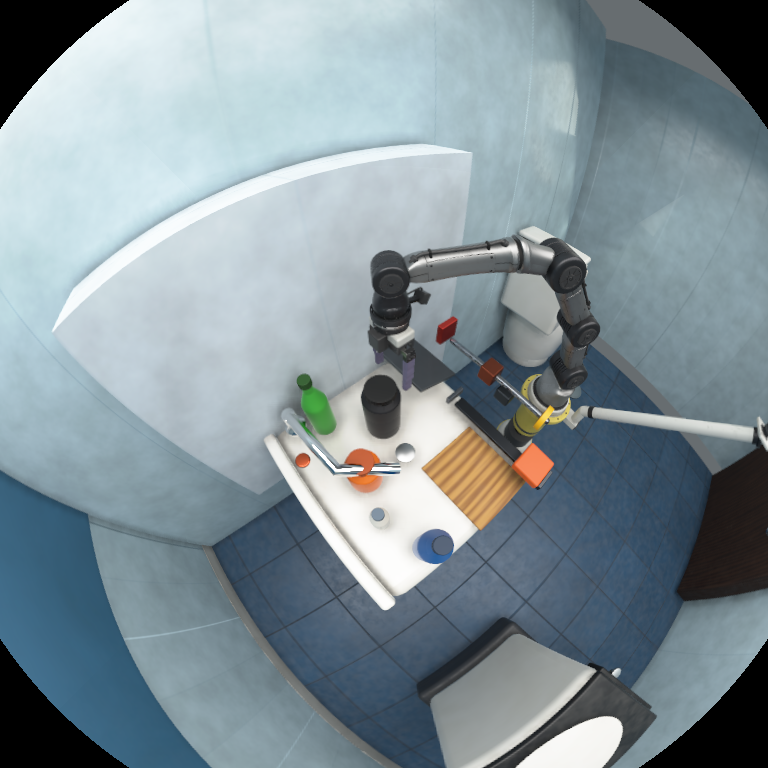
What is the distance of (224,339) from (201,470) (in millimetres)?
684

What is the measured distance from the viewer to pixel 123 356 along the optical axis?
0.312 m

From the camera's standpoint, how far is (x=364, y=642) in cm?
97.6

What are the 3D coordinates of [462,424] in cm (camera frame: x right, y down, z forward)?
(21.6, 11.2, 74.0)

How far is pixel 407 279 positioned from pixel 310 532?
4.683ft

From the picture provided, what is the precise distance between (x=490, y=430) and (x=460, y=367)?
124.5cm

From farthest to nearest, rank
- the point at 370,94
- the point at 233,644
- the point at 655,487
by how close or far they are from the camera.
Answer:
the point at 655,487 → the point at 233,644 → the point at 370,94

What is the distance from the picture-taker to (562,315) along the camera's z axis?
0.499 meters

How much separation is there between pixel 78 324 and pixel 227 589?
1531 mm

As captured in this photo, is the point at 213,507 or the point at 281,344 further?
the point at 213,507

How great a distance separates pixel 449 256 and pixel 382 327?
0.512 ft

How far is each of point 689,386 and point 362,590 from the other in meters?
2.993

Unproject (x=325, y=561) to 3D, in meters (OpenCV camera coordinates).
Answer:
(-0.310, 0.940, 1.242)

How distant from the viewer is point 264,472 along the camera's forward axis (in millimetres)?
818

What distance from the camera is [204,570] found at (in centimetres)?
101.4

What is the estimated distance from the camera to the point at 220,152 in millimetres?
323

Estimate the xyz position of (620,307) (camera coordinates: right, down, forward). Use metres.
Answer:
(2.063, -0.667, 1.739)

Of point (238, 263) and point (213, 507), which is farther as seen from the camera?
point (213, 507)

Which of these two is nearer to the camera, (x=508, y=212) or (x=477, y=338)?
(x=508, y=212)

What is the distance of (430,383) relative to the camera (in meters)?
0.717

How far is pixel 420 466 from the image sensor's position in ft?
2.228

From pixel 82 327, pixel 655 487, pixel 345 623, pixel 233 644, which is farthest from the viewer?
pixel 655 487

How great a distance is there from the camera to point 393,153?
437 mm
